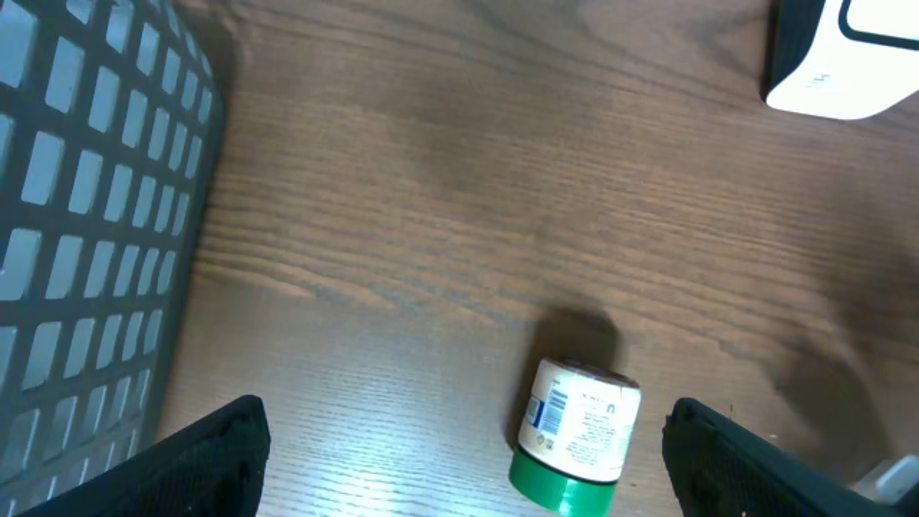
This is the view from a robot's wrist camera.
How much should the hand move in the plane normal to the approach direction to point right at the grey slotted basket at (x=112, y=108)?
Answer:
Left 15.3 cm and up 4.2 cm.
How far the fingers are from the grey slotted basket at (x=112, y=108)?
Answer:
About 21.1 cm.
